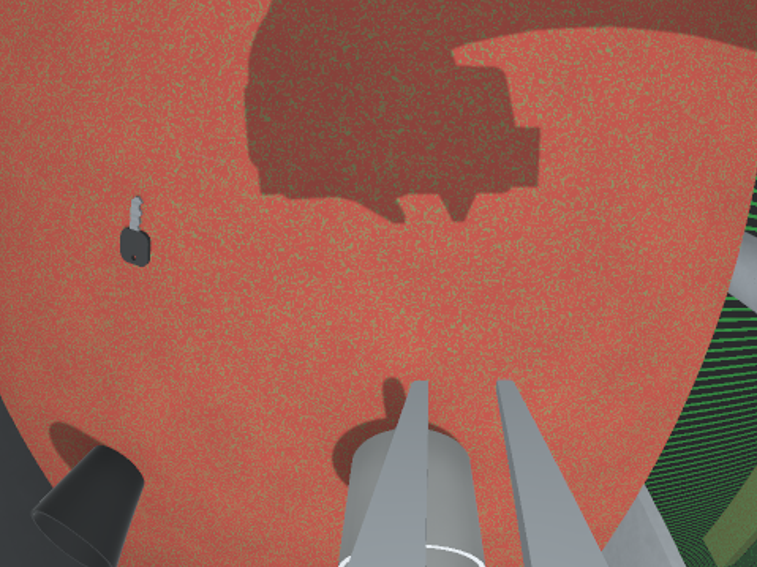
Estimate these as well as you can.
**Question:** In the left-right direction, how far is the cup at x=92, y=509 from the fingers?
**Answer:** Left by 284 mm

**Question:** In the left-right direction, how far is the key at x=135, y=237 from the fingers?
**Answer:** Left by 191 mm

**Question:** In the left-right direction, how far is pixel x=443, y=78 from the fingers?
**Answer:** Left by 5 mm

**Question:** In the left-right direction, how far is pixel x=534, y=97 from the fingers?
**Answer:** Right by 42 mm

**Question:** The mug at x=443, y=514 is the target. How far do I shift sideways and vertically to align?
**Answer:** Left by 3 mm; down by 124 mm

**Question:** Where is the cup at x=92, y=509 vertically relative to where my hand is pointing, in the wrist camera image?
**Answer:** Down by 181 mm

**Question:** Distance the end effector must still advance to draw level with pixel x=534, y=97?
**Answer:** 110 mm

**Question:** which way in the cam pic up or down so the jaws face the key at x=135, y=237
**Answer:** Up

